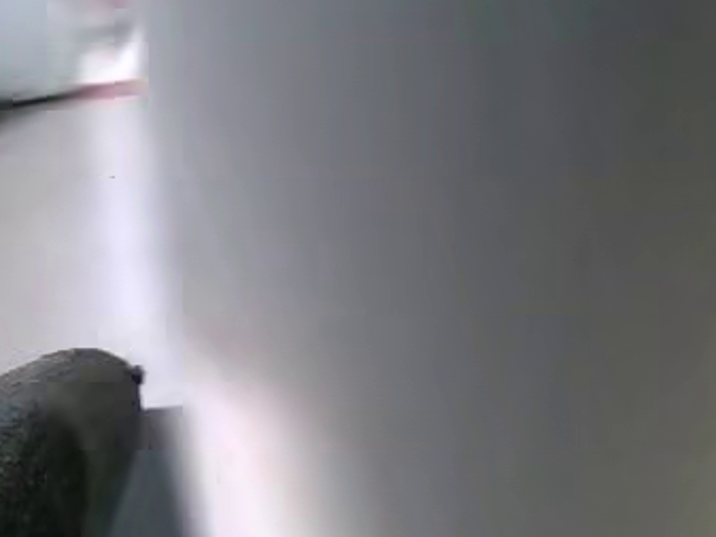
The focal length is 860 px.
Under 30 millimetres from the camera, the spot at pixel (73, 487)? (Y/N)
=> N
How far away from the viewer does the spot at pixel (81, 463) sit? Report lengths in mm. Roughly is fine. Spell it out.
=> Seventy-nine millimetres
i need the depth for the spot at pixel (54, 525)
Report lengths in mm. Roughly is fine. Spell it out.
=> Seventy-three millimetres
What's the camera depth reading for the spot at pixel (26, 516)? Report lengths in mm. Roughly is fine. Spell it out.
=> Sixty-eight millimetres
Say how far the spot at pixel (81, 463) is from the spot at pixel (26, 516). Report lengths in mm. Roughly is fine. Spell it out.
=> Eleven millimetres
